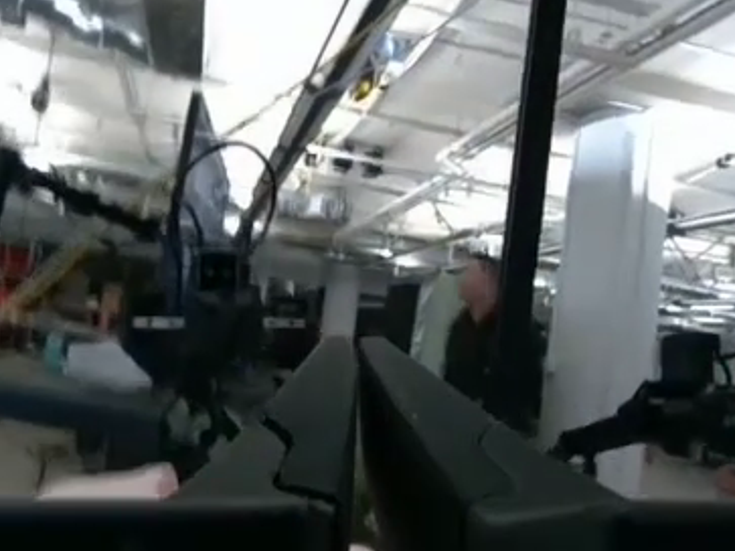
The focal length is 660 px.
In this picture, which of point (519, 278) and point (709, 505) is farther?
point (519, 278)

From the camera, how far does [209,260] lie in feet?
2.003

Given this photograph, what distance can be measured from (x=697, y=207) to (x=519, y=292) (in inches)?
166.93

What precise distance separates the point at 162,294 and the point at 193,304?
0.030m

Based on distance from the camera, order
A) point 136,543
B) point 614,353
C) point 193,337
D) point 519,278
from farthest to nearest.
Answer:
point 614,353 > point 519,278 > point 193,337 > point 136,543

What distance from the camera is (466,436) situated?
0.238 ft

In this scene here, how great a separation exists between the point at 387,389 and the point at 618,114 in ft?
13.356

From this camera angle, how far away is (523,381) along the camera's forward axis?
81.5 cm

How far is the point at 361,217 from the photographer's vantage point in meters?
4.633

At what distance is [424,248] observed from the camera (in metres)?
4.659

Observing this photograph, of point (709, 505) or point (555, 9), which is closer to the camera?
point (709, 505)

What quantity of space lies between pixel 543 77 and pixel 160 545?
2.998 feet

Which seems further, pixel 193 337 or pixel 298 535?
pixel 193 337

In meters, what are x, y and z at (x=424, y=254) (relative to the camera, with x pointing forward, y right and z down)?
(4.656, 0.381, -0.151)

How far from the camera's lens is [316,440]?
0.070m

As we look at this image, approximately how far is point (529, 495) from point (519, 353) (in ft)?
2.557

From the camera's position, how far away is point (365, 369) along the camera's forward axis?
0.307 ft

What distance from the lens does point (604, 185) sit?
12.333 feet

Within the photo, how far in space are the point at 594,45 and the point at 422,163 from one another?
164.5 cm

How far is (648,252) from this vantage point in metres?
3.687

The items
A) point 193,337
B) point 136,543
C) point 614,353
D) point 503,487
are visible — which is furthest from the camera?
point 614,353

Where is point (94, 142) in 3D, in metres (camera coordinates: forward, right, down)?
(4.318, -1.890, -0.914)

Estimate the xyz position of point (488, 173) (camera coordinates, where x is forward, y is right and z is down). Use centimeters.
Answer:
(458.2, 81.7, -70.3)
